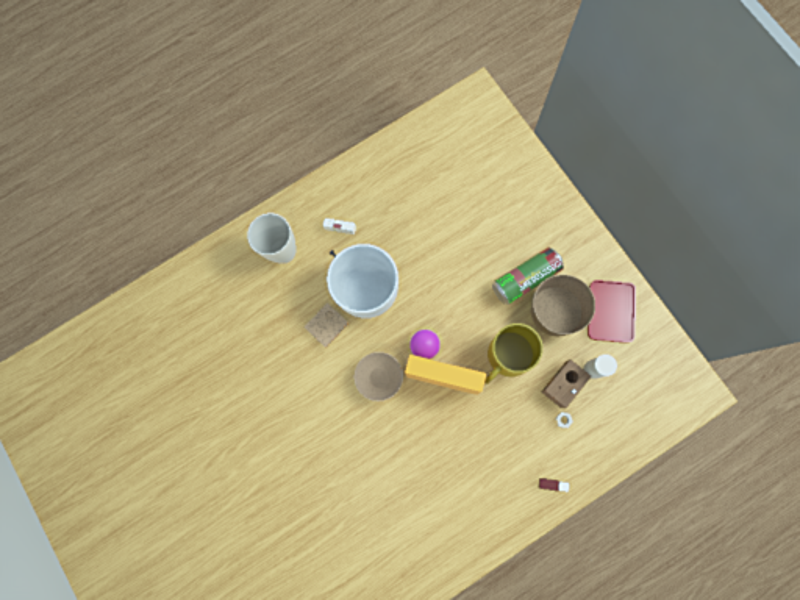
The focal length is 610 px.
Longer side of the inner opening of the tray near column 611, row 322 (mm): 110
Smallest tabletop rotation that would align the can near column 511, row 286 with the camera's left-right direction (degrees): 32
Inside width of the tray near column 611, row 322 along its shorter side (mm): 79
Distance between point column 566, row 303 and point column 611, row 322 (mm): 91
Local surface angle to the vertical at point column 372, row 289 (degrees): 90
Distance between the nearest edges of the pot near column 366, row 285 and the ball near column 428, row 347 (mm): 68
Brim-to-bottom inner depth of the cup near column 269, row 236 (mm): 110
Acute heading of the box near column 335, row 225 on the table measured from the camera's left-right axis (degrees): 11
